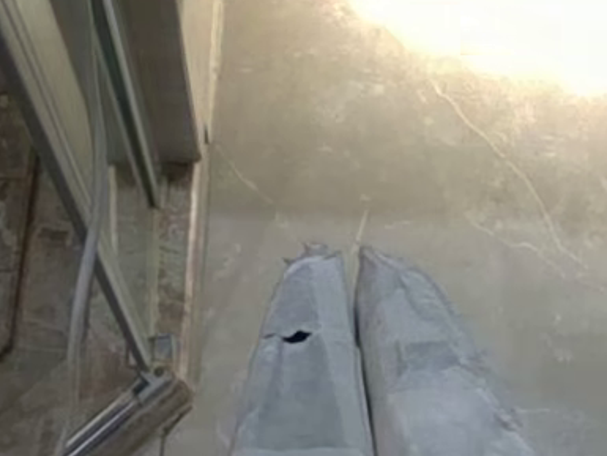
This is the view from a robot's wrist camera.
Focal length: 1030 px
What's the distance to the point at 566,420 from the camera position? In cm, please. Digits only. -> 73.8
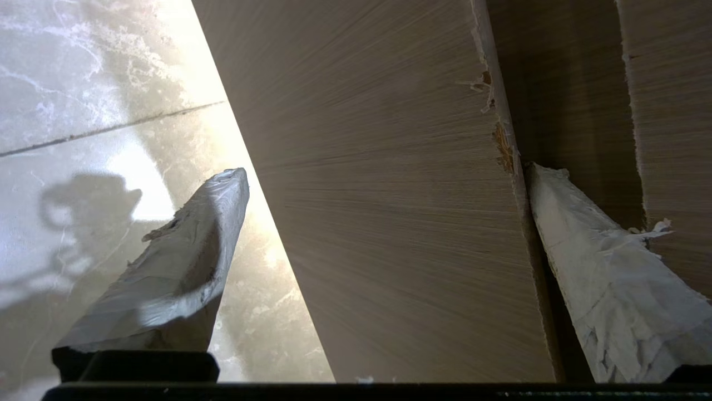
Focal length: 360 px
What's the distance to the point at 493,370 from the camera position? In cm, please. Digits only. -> 14.7
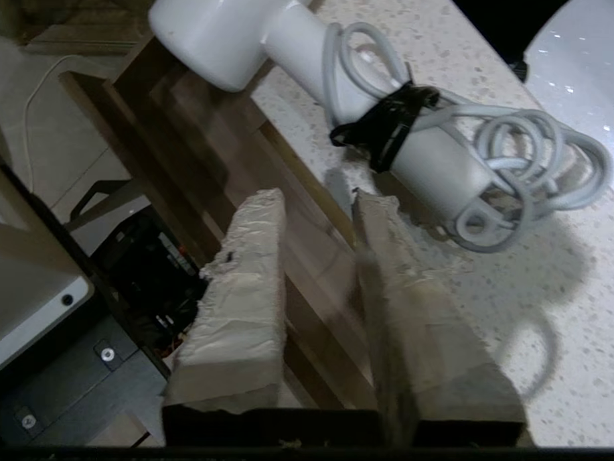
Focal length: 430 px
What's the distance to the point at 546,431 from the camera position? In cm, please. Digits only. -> 29.4
